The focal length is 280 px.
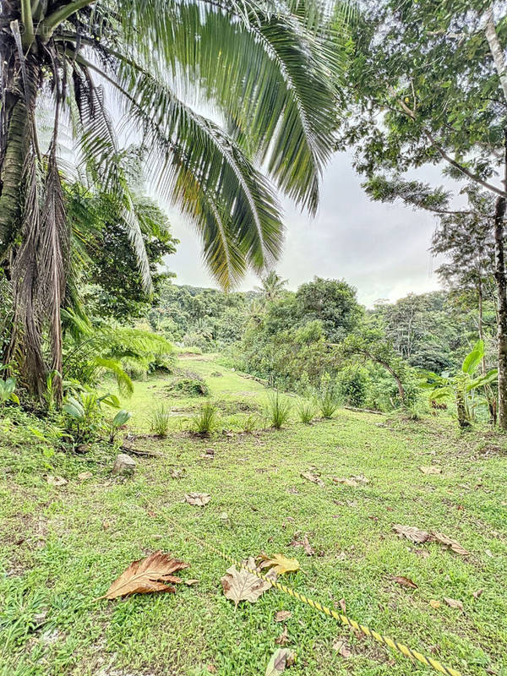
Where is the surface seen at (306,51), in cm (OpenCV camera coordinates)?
(38, -207, 201)

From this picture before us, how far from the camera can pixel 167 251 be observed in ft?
16.9

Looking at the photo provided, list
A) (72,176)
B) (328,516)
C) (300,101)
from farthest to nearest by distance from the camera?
1. (72,176)
2. (300,101)
3. (328,516)

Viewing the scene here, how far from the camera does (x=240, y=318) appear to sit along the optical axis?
2327 cm

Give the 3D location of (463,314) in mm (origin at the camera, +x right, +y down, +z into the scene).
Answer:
(4967, -550, 6555)

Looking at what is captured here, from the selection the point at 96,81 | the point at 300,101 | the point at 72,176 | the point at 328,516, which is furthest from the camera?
the point at 72,176

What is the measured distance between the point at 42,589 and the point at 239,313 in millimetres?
22914

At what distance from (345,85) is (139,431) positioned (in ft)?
14.3

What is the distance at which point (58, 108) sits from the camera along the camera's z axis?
2570mm

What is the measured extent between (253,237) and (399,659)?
10.9ft

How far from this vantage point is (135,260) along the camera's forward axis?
4469 mm

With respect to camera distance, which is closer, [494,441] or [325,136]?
[325,136]

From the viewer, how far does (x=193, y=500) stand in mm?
1858

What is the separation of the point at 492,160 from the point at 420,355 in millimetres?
12132

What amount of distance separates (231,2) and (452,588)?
3568 mm

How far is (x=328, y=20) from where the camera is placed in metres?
1.86

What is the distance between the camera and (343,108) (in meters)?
3.32

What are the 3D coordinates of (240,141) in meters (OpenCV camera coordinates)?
(-0.14, -2.14, 3.02)

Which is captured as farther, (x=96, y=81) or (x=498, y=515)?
(x=96, y=81)

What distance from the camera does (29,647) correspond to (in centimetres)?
82

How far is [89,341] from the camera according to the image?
3.08m

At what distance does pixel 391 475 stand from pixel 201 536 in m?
1.87

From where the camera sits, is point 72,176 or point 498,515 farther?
point 72,176
